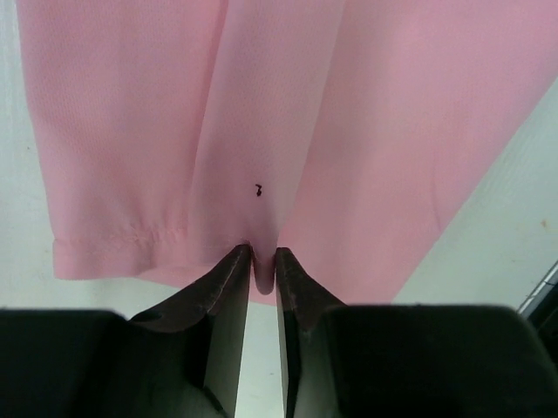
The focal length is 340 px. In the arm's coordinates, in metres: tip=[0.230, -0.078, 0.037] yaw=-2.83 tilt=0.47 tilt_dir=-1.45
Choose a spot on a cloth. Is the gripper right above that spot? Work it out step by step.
Cloth: pixel (328, 130)
Going straight down, the gripper lands at: (261, 241)
Error right in the image: about 0.031 m
Error up in the image: about 0.049 m
Image right, in the arm's axes = (cos(yaw), sin(yaw)) = (cos(-2.83), sin(-2.83)) = (-0.952, -0.307)
Image up, in the arm's axes = (-sin(yaw), cos(yaw)) = (0.307, -0.952)
Move = error right * image right + error up * image up = 0.031 * (-0.952, -0.307) + 0.049 * (0.307, -0.952) = (-0.014, -0.056) m
Goal = tip + move = (0.230, -0.078) + (-0.014, -0.056) = (0.216, -0.134) m
Distance to move = sqrt((-0.014)^2 + (-0.056)^2) = 0.058 m
Lined up (within 0.02 m)? 0.058 >= 0.02, so no
